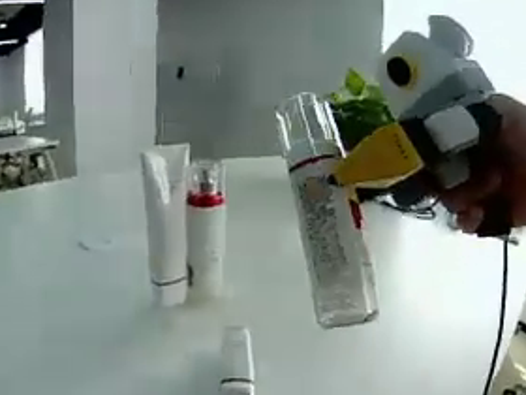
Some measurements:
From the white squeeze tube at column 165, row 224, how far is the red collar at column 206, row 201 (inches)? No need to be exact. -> 2
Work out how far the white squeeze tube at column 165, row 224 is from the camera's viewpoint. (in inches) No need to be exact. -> 16
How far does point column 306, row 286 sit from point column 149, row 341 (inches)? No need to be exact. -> 9
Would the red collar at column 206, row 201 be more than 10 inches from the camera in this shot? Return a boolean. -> true
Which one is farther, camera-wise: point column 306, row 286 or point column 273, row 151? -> point column 273, row 151
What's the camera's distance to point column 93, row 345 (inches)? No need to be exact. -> 14
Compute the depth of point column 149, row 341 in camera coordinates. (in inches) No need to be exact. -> 14
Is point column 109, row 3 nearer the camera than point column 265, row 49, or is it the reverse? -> point column 109, row 3
